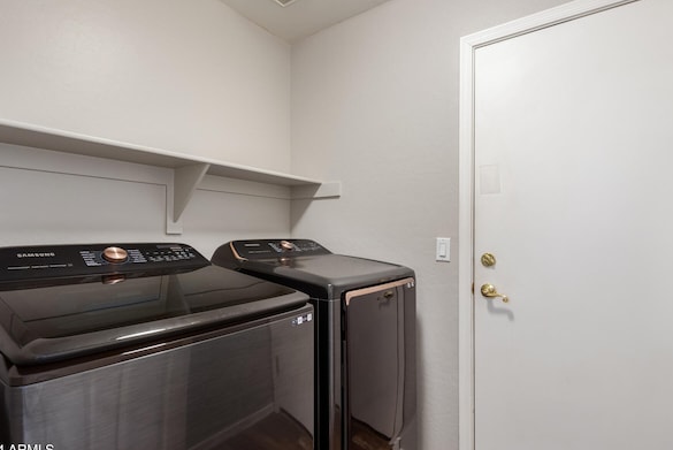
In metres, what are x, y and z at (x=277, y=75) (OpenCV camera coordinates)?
(-0.38, -0.98, 2.34)

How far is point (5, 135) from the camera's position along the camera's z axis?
3.87ft

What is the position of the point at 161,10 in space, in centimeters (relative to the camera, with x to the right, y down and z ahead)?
(-84, -103, 173)

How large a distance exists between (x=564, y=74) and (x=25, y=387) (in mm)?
1914

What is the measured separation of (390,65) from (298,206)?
102 centimetres

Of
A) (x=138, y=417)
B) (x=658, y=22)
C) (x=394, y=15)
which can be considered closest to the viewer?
(x=138, y=417)

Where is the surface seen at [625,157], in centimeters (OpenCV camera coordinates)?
(108, -25, 133)

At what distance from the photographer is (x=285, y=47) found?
240 cm

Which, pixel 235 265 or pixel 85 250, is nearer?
pixel 85 250

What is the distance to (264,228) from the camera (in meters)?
2.23

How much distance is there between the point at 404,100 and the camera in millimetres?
1894

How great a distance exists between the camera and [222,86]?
2.00 metres

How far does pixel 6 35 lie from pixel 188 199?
84 cm

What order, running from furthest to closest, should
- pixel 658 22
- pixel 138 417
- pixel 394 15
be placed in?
pixel 394 15
pixel 658 22
pixel 138 417

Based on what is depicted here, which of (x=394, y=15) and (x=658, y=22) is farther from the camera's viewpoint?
(x=394, y=15)

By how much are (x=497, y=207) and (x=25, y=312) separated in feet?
5.41

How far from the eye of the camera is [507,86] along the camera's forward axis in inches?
62.1

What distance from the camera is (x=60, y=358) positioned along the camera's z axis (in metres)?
0.68

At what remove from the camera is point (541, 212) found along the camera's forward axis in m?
1.49

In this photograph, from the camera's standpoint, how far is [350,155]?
6.91 ft

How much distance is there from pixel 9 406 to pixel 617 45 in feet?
6.74

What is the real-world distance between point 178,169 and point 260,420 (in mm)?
1233

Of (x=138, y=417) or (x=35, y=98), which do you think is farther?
(x=35, y=98)
